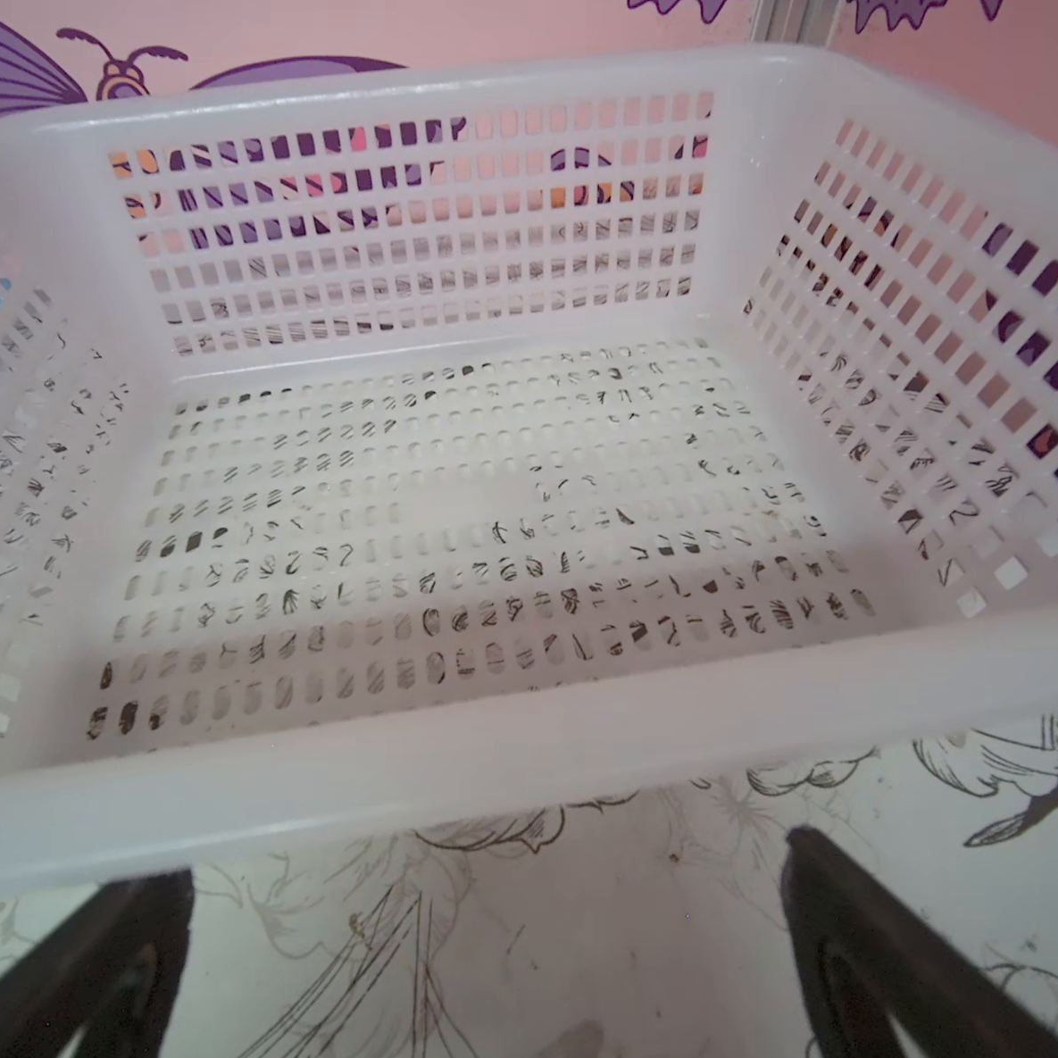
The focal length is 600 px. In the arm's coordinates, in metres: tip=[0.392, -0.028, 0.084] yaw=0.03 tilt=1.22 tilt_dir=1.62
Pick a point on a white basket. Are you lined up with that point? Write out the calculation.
White basket: at (252, 418)
Where the gripper would land if it went straight down: (501, 966)
Gap right in the image ~ -0.113 m
Gap up in the image ~ 0.192 m
Image right, in the arm's axes = (cos(yaw), sin(yaw)) = (cos(0.03), sin(0.03)) = (1.000, 0.030)
Image up, in the arm's axes = (-sin(yaw), cos(yaw)) = (-0.030, 1.000)
Move = gap right * image right + gap up * image up = -0.113 * (1.000, 0.030) + 0.192 * (-0.030, 1.000) = (-0.119, 0.189) m
New position = tip + move = (0.392, -0.028) + (-0.119, 0.189) = (0.273, 0.161) m
Distance to move = sqrt((-0.119)**2 + 0.189**2) = 0.223 m
Lined up (within 0.02 m)? 0.223 >= 0.02, so no
